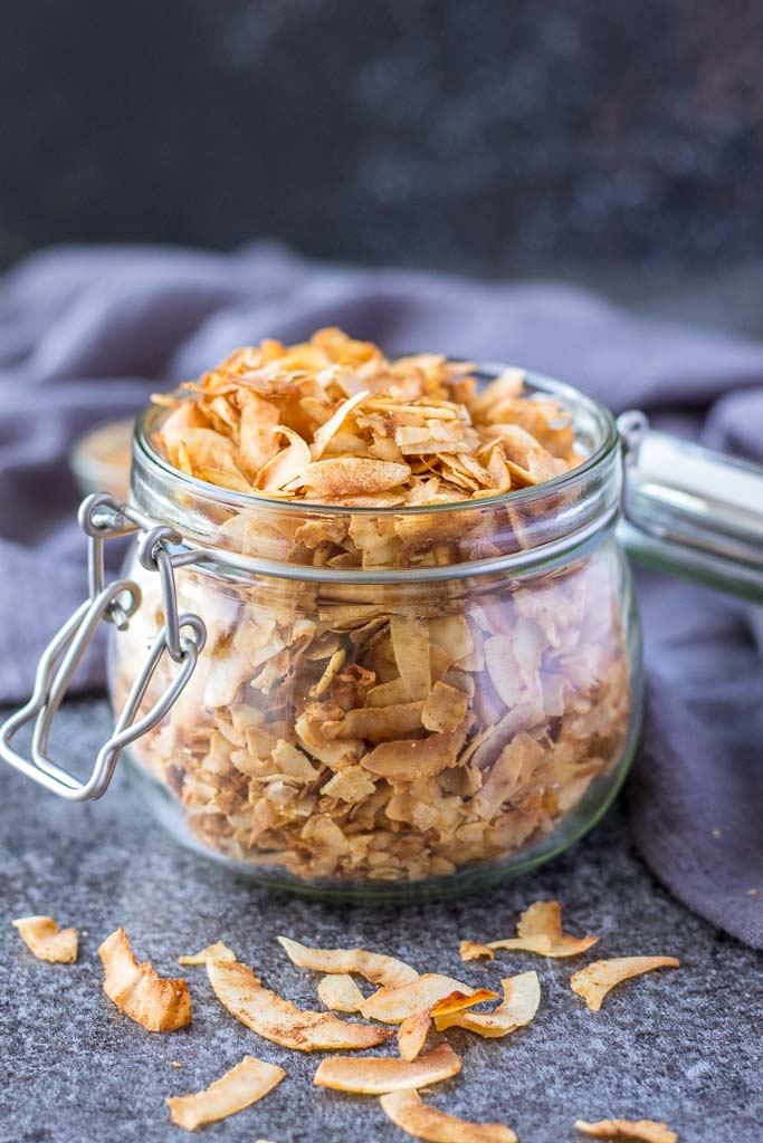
Can u tell how long the jar neck @ [392, 530] is
0.096 m

gripper aperture needed for the clear glass jar @ [389, 675]?
0.107 m

width of the toasted coconut chip @ [285, 1015]?
0.009 m

What's the end-to-end length of the jar rim @ [486, 502]?
0.099 m

How long is the toasted coconut chip @ [285, 1015], as best you can tell?
0.035 m

